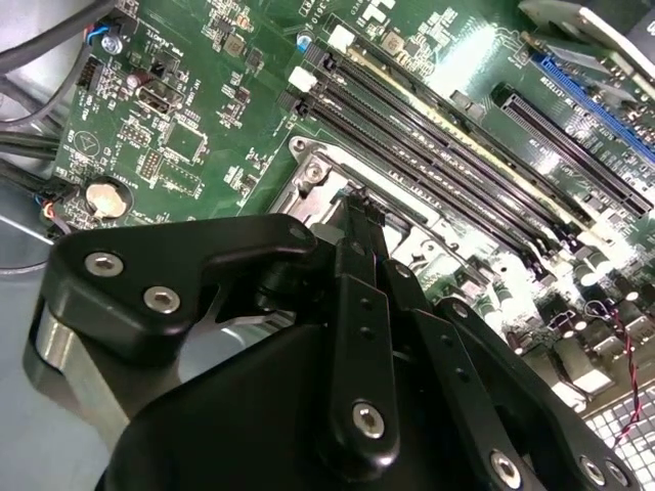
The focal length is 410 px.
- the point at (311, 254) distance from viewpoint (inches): 4.5
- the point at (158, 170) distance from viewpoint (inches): 7.8
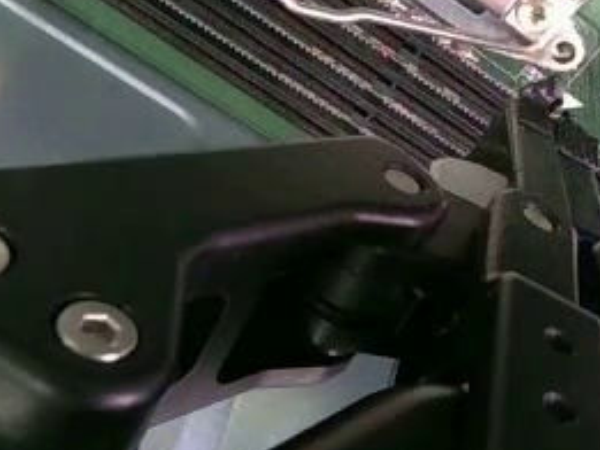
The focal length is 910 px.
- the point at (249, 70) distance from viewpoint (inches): 8.6
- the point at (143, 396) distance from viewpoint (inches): 2.9
